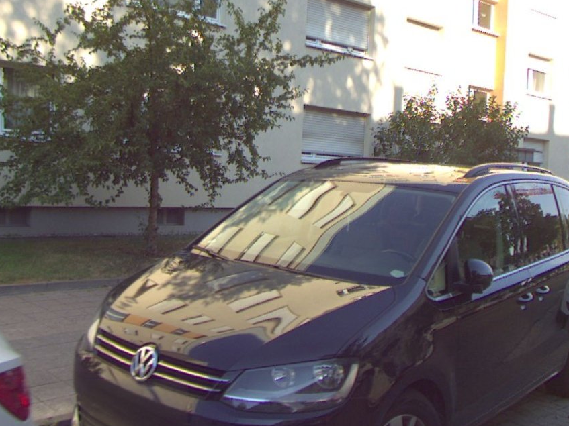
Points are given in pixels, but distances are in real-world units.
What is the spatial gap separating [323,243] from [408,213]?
3.10 ft

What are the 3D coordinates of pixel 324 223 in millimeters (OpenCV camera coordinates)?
(295, 73, 5187)

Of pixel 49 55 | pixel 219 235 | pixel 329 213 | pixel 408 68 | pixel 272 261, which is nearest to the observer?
pixel 272 261

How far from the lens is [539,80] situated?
79.3ft

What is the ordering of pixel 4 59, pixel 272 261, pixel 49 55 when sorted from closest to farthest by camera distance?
pixel 272 261
pixel 49 55
pixel 4 59

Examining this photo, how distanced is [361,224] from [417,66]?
1493cm

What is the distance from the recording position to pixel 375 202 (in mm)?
5013

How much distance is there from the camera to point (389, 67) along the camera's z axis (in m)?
18.4

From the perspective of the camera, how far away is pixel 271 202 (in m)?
4.51

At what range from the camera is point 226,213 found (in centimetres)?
442

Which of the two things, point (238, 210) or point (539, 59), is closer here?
point (238, 210)

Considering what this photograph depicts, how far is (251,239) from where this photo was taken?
14.6 ft

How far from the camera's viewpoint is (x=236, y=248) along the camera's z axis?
4240 mm

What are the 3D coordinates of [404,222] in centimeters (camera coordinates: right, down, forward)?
(100, 8, 580)

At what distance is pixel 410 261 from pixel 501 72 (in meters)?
20.4

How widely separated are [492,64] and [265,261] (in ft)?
66.8

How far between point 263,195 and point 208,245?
2.04 ft

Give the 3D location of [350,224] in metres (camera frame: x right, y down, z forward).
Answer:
(0.49, 0.08, 5.17)

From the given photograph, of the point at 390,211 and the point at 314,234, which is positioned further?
the point at 390,211

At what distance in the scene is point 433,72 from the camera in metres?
19.7

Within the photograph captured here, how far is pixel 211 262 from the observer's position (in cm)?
363

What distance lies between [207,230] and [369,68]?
47.2 ft

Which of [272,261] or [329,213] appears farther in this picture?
[329,213]
